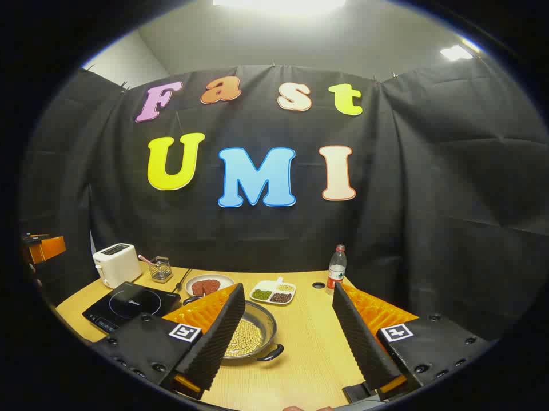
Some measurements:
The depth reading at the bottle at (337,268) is 57.0 cm.
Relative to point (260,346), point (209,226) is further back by 51.9 cm.
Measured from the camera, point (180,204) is 82.0 cm away.
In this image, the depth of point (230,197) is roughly 82.3 cm.
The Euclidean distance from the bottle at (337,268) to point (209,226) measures 60.0 cm.
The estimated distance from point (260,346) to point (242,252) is 55.1 cm.
